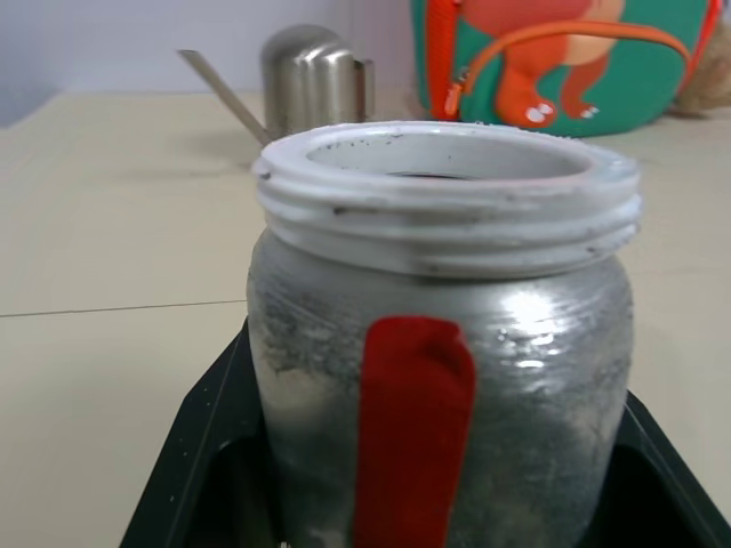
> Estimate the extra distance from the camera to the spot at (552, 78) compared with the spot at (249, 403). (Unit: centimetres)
33.3 cm
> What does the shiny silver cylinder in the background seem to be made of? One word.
Metal
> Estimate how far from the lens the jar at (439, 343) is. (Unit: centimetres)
5.9 cm
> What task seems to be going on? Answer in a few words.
Gripping or moving a jar
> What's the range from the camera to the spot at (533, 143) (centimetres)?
7.3 cm
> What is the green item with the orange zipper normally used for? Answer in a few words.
Carrying or storing things
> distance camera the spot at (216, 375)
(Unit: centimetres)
6.9 cm
